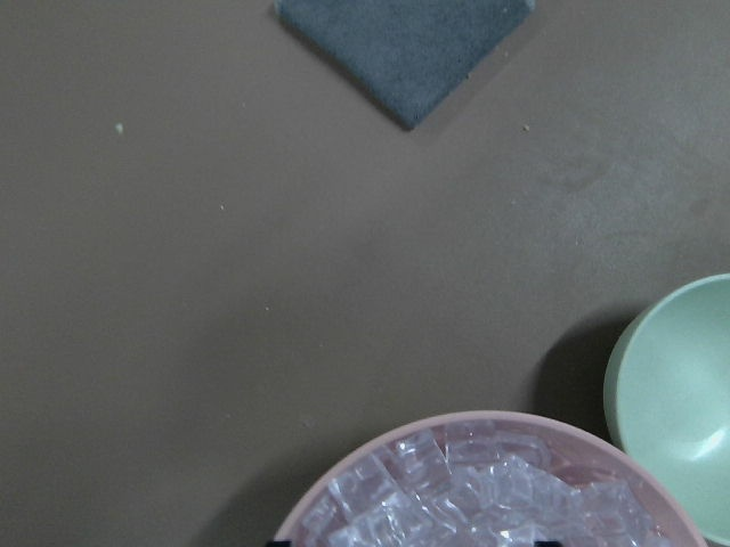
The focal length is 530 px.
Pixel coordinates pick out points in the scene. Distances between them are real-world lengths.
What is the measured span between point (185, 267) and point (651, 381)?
0.29m

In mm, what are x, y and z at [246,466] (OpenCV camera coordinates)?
(-70, 114, 308)

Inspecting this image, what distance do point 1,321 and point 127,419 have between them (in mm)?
97

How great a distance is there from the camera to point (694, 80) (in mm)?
341

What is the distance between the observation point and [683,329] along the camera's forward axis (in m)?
0.30

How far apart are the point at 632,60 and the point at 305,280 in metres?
0.26

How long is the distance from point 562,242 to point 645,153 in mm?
80

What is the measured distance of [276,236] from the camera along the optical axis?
1.064 ft

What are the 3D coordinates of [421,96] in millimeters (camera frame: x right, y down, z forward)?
(34, -108, 324)

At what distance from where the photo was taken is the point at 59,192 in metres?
0.33

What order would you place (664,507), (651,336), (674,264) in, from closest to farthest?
(664,507)
(651,336)
(674,264)

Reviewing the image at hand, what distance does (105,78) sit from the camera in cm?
33.5

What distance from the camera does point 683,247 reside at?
1.074ft

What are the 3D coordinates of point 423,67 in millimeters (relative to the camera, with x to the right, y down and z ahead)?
(36, -127, 327)

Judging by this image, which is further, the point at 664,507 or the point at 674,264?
the point at 674,264

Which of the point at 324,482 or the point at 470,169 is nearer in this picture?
the point at 324,482

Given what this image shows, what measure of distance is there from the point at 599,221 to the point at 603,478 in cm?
16.0

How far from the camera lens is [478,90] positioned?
13.30 inches

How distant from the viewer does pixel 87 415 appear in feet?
1.02

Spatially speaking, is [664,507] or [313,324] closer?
[664,507]

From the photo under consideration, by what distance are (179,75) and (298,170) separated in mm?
98

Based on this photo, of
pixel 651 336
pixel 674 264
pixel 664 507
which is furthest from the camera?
pixel 674 264

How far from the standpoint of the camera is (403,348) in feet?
1.04
